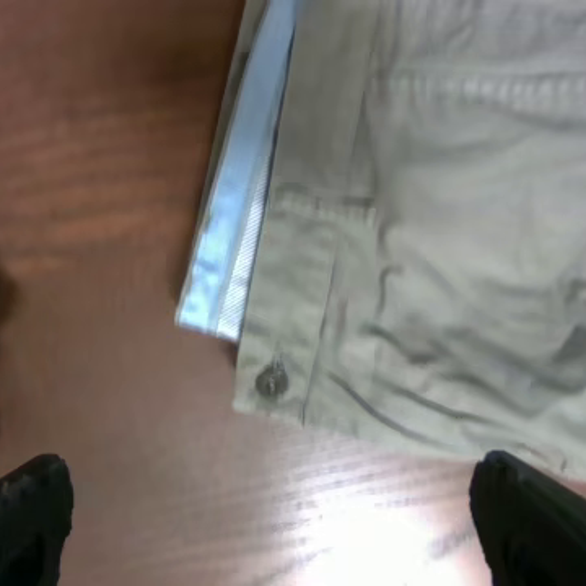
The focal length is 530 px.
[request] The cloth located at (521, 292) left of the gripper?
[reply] no
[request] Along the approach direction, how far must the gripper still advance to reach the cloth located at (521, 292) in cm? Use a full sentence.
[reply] Along where the gripper points, the separation between its tips and the cloth located at (521, 292) is 17.4 cm.
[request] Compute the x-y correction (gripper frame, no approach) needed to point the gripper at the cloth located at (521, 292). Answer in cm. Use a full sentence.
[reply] The sideways and vertical offset from the gripper's axis to the cloth located at (521, 292) is 12.8 cm to the right and 4.6 cm down.
